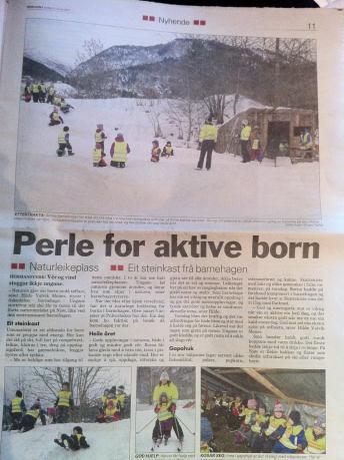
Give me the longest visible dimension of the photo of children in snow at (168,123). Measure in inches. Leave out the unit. 9.6
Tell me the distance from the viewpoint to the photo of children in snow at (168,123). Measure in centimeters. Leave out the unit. 57.6
